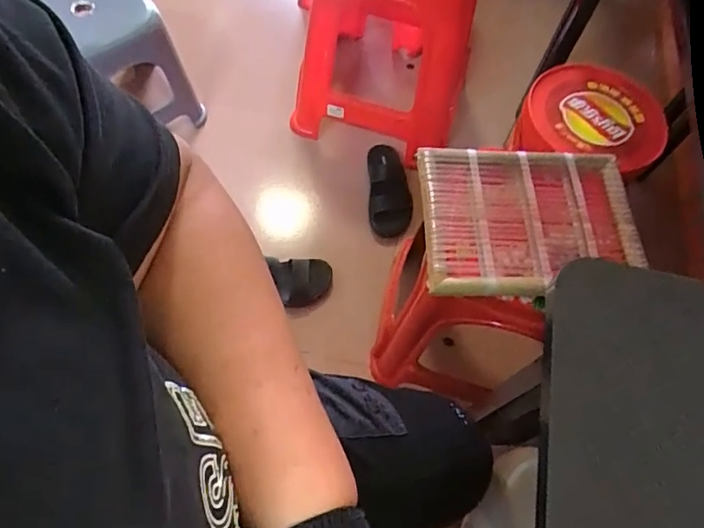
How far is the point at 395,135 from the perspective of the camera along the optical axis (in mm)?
1273

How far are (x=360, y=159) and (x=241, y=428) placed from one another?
1083 millimetres

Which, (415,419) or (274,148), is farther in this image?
(274,148)

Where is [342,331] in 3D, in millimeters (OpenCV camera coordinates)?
(-21, 156, 1204)

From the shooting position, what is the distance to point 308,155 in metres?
1.28

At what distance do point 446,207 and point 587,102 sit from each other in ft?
1.49

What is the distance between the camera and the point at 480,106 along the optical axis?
4.142 feet

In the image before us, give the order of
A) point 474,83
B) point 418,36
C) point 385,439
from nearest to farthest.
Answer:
point 385,439 < point 474,83 < point 418,36

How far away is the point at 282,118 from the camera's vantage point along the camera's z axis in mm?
1302

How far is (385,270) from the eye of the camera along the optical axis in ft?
3.89

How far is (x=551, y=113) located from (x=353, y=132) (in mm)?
473

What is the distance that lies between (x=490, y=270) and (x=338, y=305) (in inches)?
22.36

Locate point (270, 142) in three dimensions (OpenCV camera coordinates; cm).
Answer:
(-19.9, -29.7, 127.1)

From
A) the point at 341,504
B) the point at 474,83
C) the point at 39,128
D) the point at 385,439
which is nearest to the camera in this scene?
the point at 39,128

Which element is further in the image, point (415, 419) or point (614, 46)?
point (614, 46)

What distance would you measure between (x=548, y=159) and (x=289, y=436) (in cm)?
66.3

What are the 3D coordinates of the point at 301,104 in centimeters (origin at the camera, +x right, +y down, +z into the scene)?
(-14.2, -44.4, 144.4)

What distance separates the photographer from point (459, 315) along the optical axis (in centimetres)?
77.4

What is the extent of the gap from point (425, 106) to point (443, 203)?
1.931 feet

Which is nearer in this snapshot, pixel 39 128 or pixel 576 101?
pixel 39 128

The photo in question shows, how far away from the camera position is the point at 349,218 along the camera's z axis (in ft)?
4.00

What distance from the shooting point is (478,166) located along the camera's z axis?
740 mm

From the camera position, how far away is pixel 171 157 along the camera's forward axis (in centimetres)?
28.0
